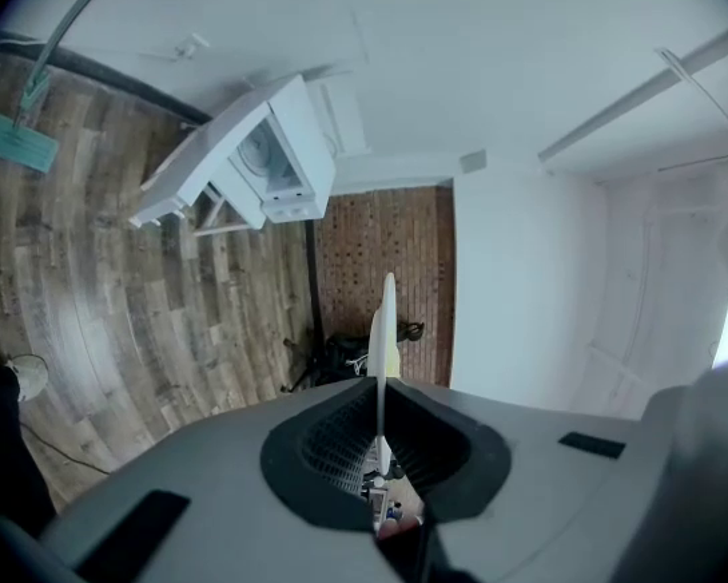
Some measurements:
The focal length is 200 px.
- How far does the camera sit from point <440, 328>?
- 75.6 inches.
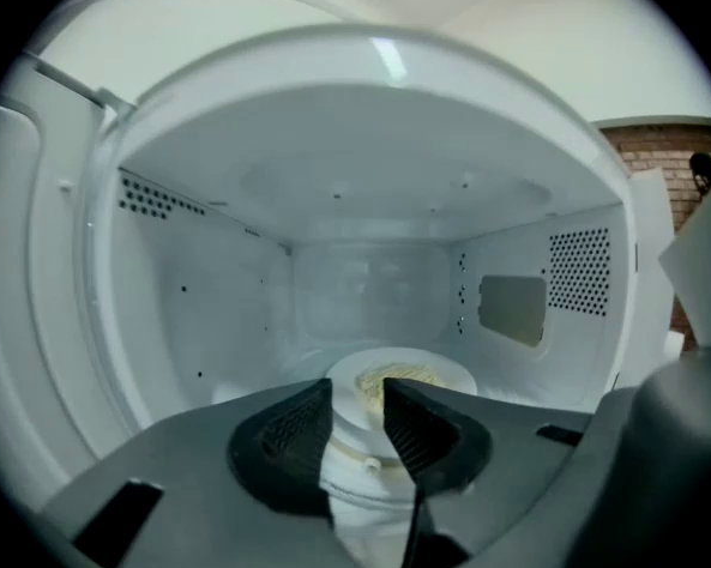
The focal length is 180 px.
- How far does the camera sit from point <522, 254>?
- 6.5 inches.
